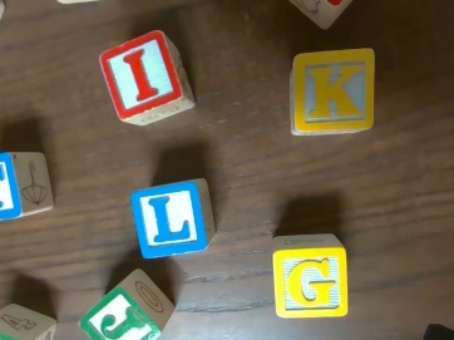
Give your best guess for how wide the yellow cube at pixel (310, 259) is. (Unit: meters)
around 0.030 meters
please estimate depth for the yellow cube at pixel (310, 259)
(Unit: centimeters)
around 17.0 centimeters
